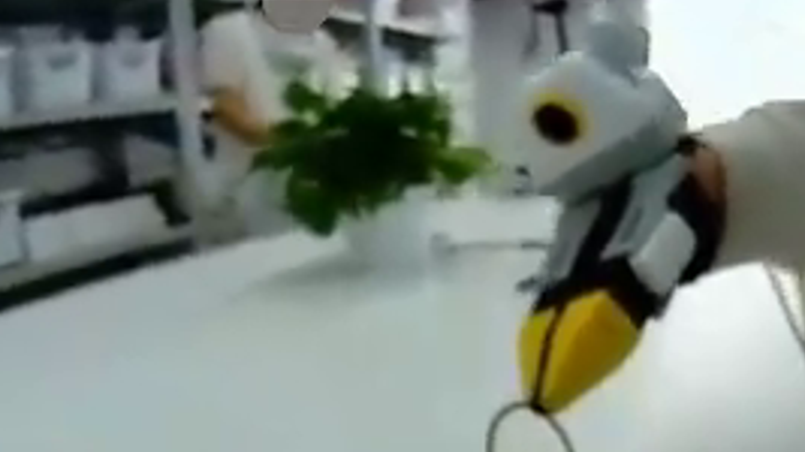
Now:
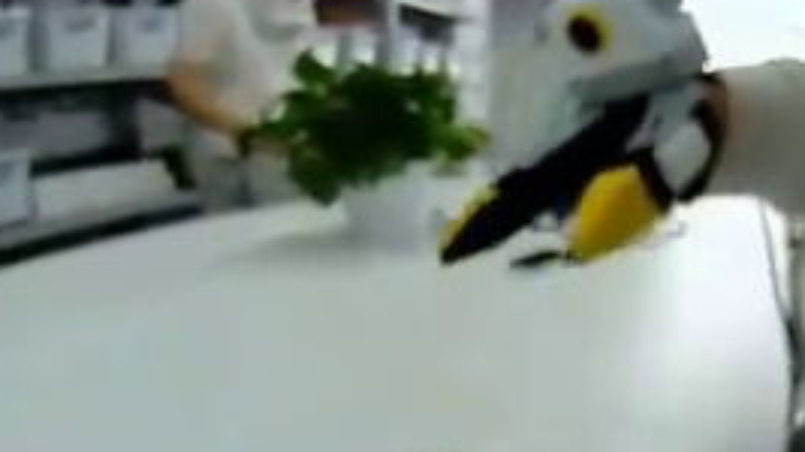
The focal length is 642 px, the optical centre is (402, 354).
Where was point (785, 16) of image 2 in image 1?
[763, 15]
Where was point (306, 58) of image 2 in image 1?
[296, 87]
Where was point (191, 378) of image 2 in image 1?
[205, 427]
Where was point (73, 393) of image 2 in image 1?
[83, 448]
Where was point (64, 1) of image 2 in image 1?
[46, 39]
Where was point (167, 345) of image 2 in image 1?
[176, 391]
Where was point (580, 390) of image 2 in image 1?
[610, 418]
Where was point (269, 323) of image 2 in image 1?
[280, 364]
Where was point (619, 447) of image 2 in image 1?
out of view
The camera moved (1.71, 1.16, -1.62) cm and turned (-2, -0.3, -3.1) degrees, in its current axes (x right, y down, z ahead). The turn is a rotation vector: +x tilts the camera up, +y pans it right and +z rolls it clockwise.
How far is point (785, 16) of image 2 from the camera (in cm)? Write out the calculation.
Match in image 1: (763, 15)
Lens distortion: too large to triangulate
Depth by eye ≈ 383.3 cm
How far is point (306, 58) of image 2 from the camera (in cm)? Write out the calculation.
Match in image 1: (296, 87)
Lens distortion: too large to triangulate
Depth by eye ≈ 89.7 cm
